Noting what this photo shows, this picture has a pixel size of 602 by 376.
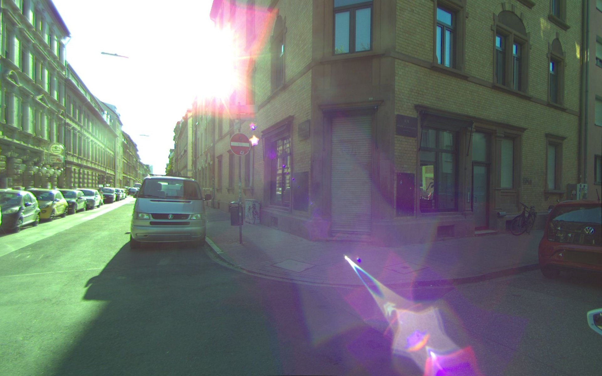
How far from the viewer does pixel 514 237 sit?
915cm

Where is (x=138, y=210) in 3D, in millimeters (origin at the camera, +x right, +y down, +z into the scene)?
(-4036, 474, 7540)

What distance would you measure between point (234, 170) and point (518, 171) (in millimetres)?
13046

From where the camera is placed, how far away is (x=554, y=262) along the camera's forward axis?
5.46m

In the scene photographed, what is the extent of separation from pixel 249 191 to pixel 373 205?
7.62 m

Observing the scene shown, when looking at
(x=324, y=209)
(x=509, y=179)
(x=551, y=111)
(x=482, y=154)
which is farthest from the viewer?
(x=551, y=111)

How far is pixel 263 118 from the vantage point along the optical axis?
12352 millimetres

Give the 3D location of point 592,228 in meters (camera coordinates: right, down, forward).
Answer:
(4.85, 0.62, 5.17)

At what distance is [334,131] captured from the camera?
8.45m

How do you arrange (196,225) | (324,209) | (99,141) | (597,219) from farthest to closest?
1. (99,141)
2. (324,209)
3. (196,225)
4. (597,219)

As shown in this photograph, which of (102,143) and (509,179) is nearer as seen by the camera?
(509,179)

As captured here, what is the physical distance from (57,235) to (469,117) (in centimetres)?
1249

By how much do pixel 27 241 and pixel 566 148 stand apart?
64.6ft

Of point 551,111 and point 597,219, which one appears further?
point 551,111

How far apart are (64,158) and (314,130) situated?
30.5 metres

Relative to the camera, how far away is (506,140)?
11233mm

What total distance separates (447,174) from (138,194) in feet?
30.1

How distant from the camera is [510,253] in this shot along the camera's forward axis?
6.99 metres

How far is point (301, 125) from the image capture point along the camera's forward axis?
29.3ft

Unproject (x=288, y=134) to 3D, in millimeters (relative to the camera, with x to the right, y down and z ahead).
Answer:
(-472, -1719, 9932)

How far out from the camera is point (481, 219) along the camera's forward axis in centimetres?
1066

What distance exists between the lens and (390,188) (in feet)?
26.1

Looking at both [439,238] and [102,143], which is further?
[102,143]
